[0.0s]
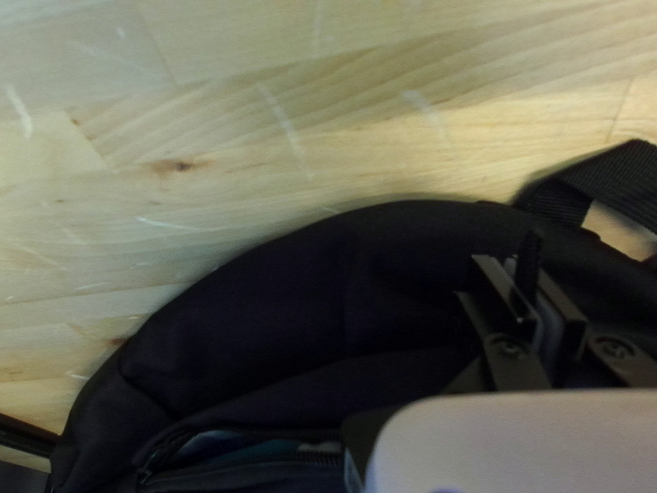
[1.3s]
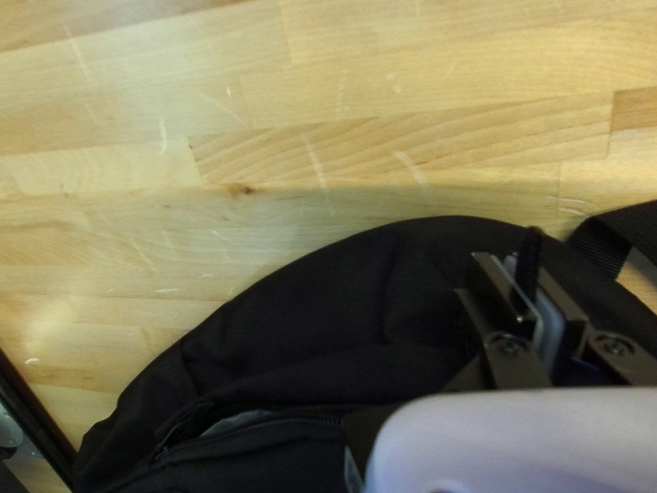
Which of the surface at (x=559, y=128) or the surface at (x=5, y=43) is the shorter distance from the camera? The surface at (x=559, y=128)
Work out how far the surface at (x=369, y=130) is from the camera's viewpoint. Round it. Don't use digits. Nine inches
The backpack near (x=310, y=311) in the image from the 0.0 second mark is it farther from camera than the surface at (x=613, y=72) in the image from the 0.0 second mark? Yes
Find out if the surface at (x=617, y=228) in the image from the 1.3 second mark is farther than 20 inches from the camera No
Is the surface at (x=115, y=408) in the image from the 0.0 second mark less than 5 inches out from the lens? No
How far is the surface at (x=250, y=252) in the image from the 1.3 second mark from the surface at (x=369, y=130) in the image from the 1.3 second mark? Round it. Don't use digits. Four inches
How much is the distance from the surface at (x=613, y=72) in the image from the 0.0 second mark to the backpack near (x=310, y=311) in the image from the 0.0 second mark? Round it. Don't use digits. Six inches
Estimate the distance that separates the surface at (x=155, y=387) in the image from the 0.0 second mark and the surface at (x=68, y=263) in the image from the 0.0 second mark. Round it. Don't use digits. Three inches
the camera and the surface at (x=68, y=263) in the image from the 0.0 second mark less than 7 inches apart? No
